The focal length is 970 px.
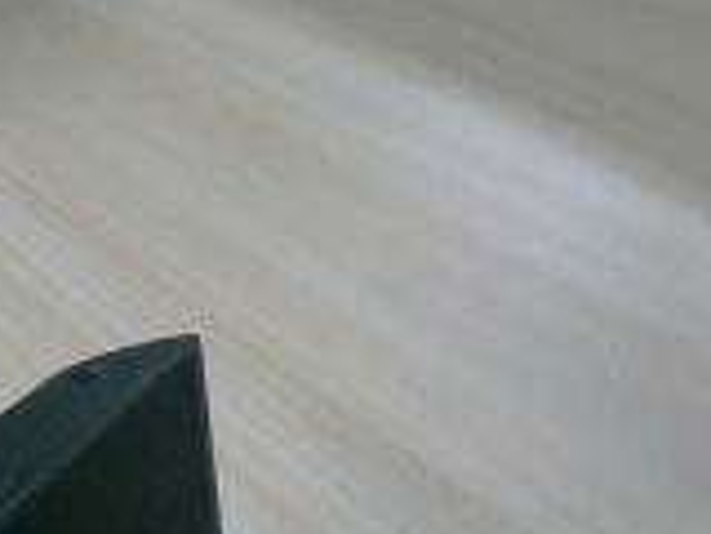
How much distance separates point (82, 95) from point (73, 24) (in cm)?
3.7

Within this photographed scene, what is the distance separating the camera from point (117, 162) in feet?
0.95

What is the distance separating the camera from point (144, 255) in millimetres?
264

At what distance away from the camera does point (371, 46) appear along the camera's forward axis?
0.30 m

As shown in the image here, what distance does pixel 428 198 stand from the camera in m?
0.25

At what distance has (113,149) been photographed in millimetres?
294

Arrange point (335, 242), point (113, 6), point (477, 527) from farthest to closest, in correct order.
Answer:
point (113, 6), point (335, 242), point (477, 527)

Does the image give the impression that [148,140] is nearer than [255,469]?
No

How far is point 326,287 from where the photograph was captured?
242 millimetres

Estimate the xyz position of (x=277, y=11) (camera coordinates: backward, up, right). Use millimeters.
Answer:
(-321, 80, -22)

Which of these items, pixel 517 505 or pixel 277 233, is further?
pixel 277 233

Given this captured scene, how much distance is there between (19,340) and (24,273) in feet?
0.07

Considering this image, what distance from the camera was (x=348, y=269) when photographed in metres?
0.24

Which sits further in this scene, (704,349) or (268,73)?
(268,73)

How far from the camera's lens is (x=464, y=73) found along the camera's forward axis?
0.909 ft

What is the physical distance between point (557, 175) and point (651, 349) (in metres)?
0.06

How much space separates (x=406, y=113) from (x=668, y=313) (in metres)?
0.10

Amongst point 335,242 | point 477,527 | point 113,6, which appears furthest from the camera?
point 113,6

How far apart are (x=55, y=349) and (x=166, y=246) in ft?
0.12

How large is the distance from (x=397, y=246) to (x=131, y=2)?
15.1cm

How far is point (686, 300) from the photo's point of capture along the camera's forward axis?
0.695ft

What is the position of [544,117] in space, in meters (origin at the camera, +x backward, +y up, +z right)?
(-0.257, 0.040, 0.051)

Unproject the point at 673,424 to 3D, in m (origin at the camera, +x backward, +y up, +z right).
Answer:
(-0.193, -0.033, 0.066)
